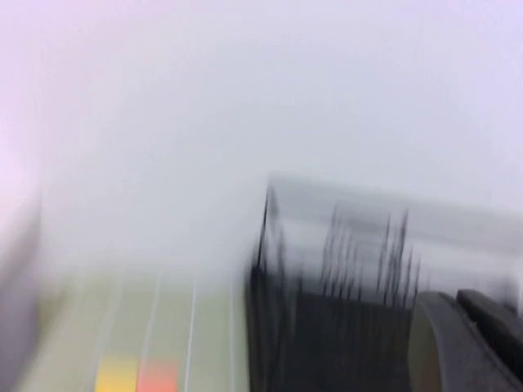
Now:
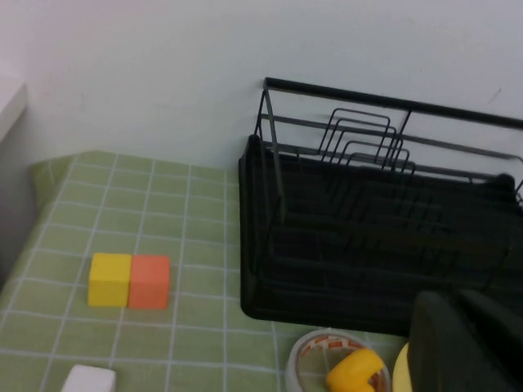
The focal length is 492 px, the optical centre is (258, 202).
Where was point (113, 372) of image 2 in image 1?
out of view
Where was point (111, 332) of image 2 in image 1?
out of view
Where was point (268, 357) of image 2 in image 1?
out of view
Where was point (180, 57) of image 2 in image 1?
[186, 171]
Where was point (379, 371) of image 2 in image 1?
out of view
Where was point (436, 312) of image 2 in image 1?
on the gripper
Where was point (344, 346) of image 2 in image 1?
out of view
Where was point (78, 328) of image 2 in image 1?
out of view
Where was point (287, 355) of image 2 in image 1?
out of view
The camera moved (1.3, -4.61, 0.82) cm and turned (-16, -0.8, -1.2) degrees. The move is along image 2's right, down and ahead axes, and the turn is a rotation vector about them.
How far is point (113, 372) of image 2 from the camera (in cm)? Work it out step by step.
In image 1: out of view, so can't triangulate
Depth ≈ 40.6 cm
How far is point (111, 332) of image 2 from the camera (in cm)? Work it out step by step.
In image 1: out of view, so can't triangulate
Depth ≈ 46.7 cm
